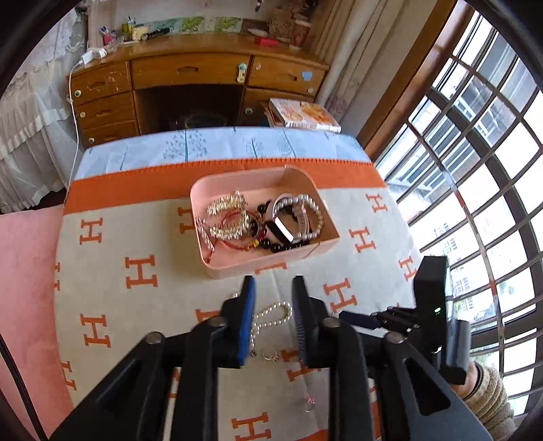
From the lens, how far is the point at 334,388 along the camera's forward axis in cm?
5.3

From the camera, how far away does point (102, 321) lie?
18.5cm

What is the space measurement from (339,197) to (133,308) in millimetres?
377

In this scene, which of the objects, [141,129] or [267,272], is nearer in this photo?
[267,272]

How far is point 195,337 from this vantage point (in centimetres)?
6.7

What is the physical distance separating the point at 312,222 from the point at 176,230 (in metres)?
0.197

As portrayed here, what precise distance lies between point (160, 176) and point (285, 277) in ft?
0.840

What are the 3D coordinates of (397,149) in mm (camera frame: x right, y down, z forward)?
(628, -396, 834)

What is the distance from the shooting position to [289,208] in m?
0.315

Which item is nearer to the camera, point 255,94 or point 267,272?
point 267,272

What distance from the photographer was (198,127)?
0.994 metres

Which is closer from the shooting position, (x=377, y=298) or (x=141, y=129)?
(x=377, y=298)

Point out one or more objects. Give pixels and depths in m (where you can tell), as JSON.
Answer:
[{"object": "blanket", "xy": [136, 305], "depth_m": 0.210}, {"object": "pearl necklace", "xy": [272, 314]}]

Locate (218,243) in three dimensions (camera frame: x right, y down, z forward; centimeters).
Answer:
(-7.0, 1.7, 27.4)

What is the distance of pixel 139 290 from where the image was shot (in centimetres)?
22.0

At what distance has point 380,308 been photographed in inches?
11.17

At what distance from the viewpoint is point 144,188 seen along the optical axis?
287mm

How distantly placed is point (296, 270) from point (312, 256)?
0.035 meters
